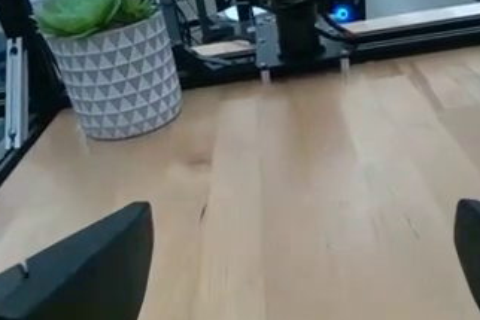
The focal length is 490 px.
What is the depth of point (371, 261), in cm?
33.7
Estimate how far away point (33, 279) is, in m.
0.069
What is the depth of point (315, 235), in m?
0.369
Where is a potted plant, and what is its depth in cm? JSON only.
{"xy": [103, 27], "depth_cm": 51.9}
